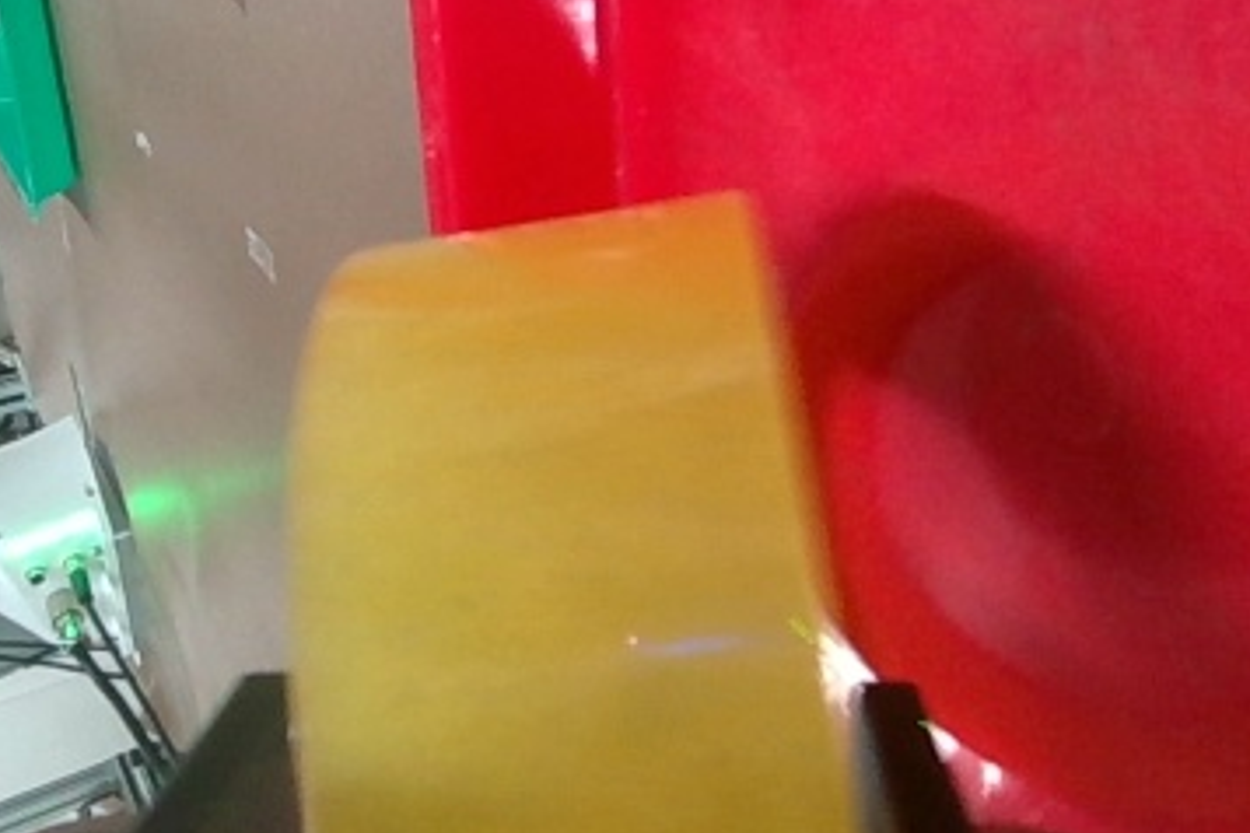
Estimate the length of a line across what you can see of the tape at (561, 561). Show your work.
True size ≈ 5.1 cm
Edge pixels: (290, 711), (827, 628)
Size in the image = √((827 − 290)² + (711 − 628)²) = 543 px
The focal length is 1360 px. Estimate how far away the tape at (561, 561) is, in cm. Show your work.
Distance from the camera = focal length × true size / size in the image = 1360 × 5.1 / 543 = 12.8 cm
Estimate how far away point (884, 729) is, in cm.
14.0
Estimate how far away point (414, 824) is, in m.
0.12
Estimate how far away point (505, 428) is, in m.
0.14
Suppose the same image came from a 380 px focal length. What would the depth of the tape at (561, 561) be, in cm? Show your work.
Distance from the camera = focal length × true size / size in the image = 380 × 5.1 / 543 = 3.6 cm
